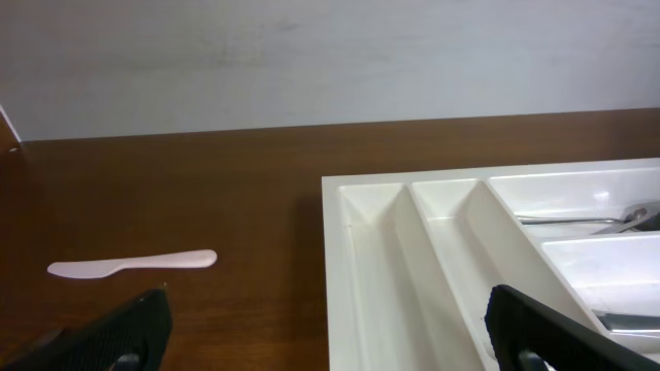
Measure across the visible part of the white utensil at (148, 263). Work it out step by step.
Actual span ≈ 17.0 cm
Endpoints: (50, 272), (215, 258)
Span in pixels = √((215 - 50)² + (272 - 258)²) = 166 px
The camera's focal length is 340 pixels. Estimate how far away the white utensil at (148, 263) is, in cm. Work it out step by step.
Depth = focal length · actual span / span in pixels = 340 · 17.0 / 166 = 34.8 cm
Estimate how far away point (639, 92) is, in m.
0.612
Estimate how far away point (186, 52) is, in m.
0.545
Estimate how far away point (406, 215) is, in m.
0.364
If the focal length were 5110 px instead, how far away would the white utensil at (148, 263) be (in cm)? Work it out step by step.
Depth = focal length · actual span / span in pixels = 5110 · 17.0 / 166 = 523.3 cm
